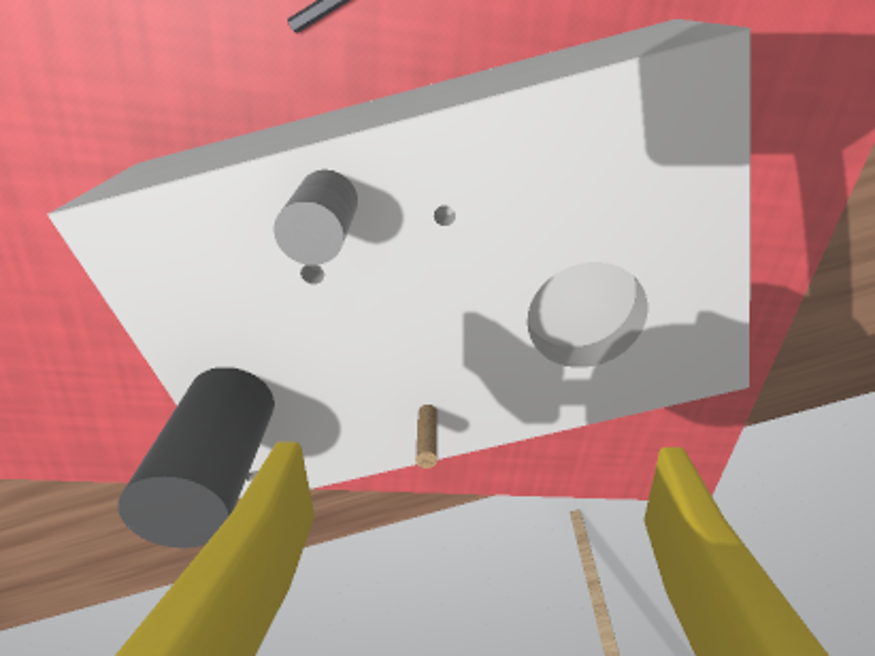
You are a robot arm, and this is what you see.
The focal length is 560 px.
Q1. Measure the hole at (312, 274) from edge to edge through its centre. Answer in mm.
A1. 7

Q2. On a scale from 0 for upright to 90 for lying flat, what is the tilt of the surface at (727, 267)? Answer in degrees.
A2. 90

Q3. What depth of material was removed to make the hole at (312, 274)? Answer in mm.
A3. 10

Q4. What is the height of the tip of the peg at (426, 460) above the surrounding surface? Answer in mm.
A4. 25

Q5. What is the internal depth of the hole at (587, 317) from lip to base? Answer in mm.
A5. 14

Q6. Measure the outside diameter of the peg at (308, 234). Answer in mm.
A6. 17

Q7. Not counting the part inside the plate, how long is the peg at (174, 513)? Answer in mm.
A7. 50

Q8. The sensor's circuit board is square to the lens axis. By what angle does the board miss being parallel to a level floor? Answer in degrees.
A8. 31

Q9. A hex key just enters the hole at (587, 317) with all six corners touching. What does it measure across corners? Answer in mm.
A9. 42

